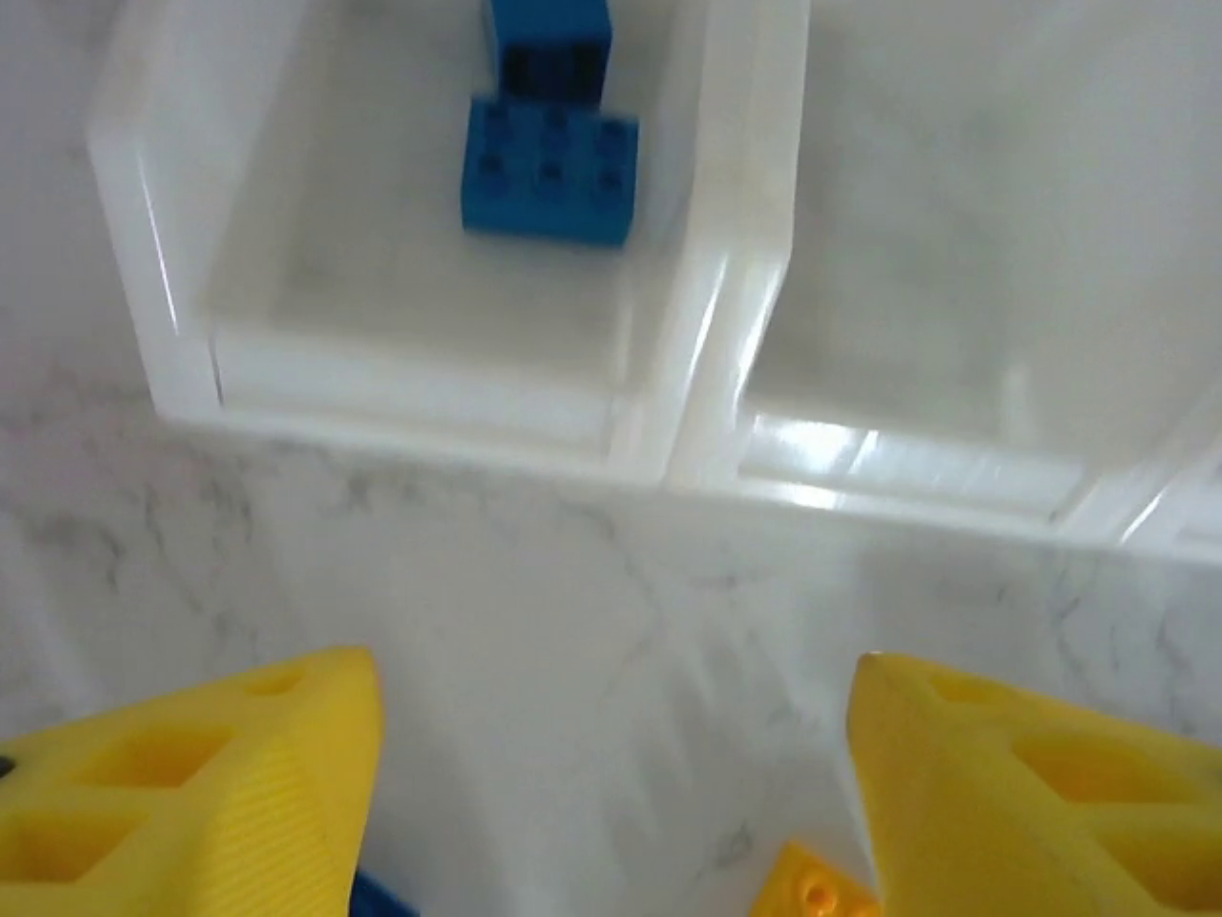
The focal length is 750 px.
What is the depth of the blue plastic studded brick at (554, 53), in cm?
20.5
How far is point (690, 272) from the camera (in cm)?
14.9
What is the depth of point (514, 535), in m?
0.208
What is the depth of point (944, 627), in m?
0.221
